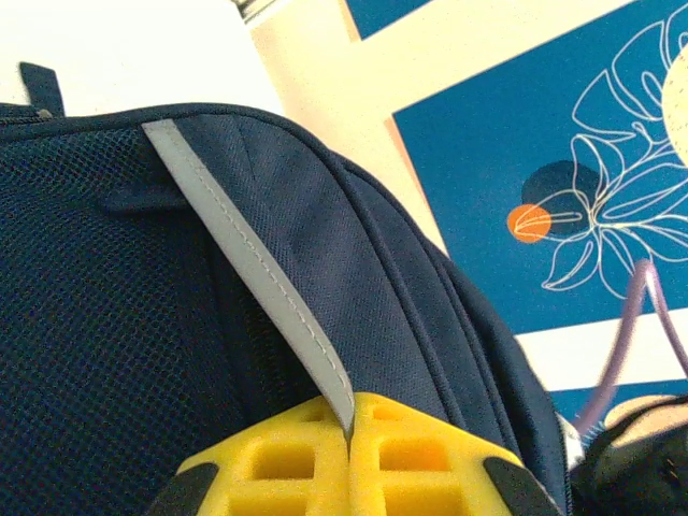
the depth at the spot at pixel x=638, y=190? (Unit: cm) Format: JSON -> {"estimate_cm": 55.7}
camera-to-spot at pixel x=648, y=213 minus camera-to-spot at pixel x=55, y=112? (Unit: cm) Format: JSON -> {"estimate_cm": 22.7}
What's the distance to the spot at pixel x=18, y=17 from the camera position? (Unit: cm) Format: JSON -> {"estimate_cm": 33.4}
